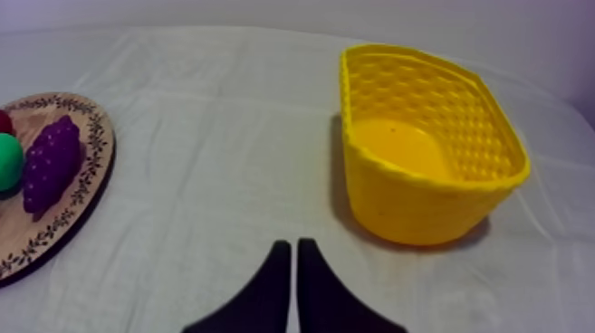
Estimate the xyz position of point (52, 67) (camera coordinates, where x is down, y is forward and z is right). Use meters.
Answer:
(-0.165, 0.466, -0.407)

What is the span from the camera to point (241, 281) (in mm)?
271

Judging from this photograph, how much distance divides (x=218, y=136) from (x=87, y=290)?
8.65 inches

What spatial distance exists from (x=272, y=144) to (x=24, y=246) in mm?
283

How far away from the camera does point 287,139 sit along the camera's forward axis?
0.400 meters

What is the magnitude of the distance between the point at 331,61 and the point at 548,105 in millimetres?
453

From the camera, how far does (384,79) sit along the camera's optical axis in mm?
406

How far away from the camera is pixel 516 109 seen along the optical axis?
53.2 centimetres

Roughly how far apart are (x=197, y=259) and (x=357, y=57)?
0.263m

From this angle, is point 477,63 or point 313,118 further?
point 477,63

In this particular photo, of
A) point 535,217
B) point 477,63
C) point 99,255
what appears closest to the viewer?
point 99,255

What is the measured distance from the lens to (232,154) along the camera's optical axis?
37.3 cm

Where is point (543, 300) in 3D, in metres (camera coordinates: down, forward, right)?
(0.139, 0.278, 0.252)

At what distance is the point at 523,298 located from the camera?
279mm

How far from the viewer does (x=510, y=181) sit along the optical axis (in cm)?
24.2

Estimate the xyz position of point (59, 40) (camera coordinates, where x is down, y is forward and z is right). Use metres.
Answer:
(-0.244, 0.534, -0.460)

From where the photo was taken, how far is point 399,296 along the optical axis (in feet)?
0.907

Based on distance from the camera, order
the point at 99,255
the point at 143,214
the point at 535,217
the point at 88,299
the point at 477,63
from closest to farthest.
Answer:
the point at 88,299 → the point at 99,255 → the point at 143,214 → the point at 535,217 → the point at 477,63

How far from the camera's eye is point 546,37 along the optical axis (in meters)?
0.546

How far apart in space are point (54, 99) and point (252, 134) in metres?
0.289

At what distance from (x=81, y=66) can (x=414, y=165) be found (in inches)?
20.26

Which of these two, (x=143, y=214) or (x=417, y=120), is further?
(x=417, y=120)

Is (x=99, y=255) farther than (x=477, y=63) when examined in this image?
No
